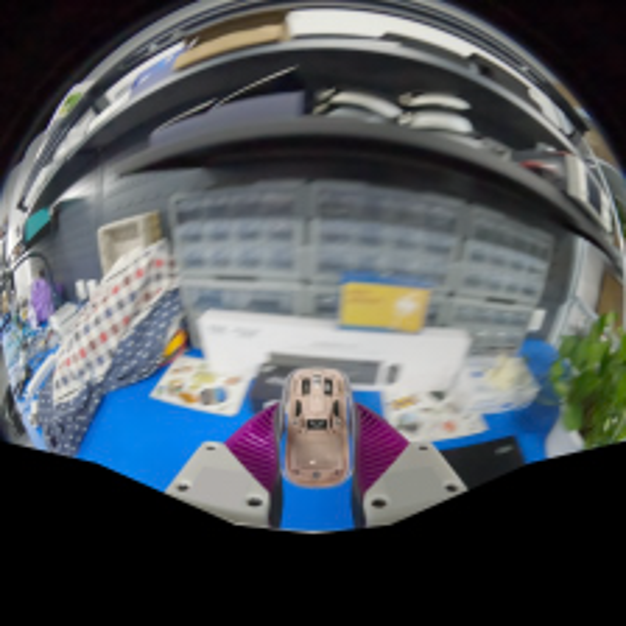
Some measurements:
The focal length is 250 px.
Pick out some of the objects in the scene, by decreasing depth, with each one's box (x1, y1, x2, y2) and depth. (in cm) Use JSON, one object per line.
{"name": "beige basket", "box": [98, 212, 162, 274], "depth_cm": 60.4}
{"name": "sticker sheet", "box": [151, 355, 249, 416], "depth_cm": 48.1}
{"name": "white keyboard box", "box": [198, 310, 470, 391], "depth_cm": 43.1}
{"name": "sticker sheet", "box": [386, 394, 486, 442], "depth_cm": 40.8}
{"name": "yellow box", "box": [341, 282, 430, 333], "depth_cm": 39.6}

